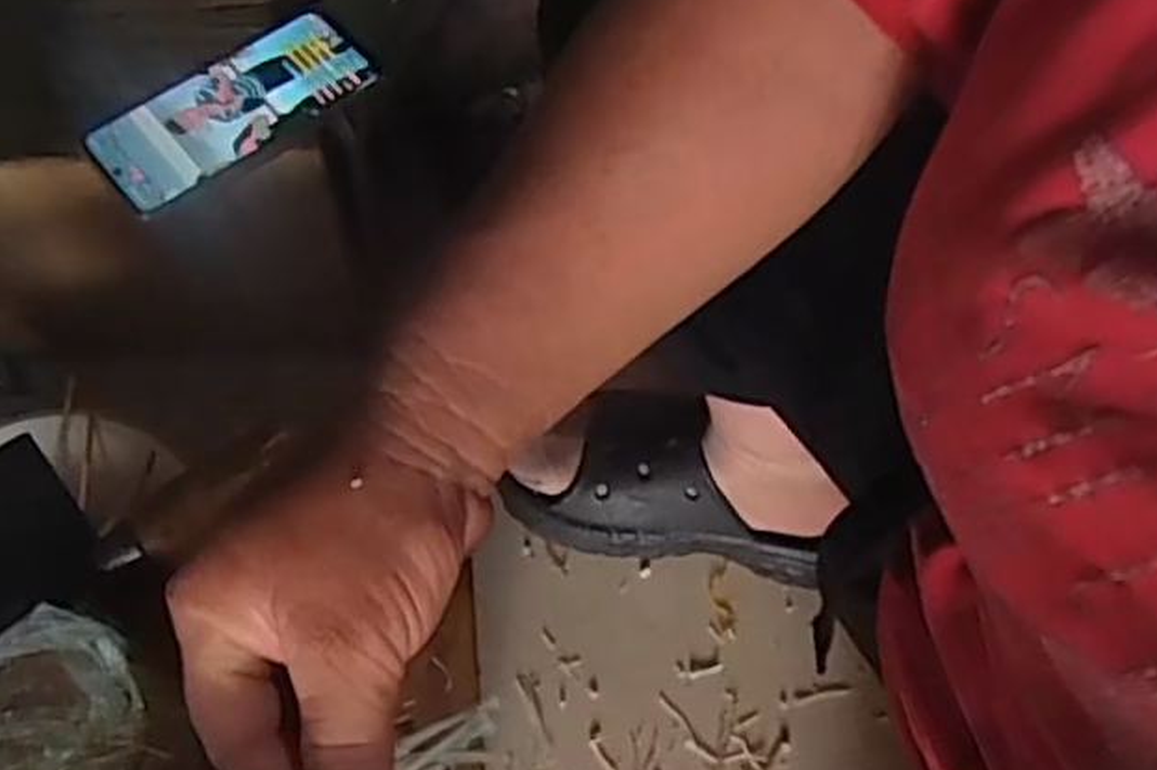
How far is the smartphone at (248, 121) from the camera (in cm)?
58.1
